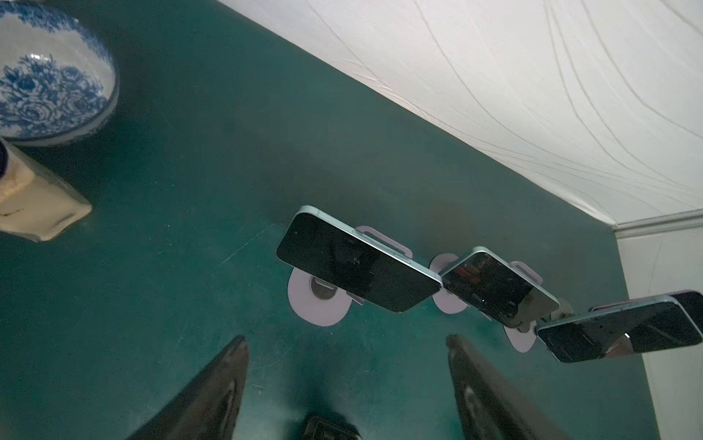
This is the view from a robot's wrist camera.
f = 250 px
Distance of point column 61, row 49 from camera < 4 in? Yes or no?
No
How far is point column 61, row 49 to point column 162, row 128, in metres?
0.092
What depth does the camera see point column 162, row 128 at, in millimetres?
278
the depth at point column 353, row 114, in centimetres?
39.6
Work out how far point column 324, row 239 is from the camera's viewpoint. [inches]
8.1
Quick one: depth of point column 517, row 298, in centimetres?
30.5
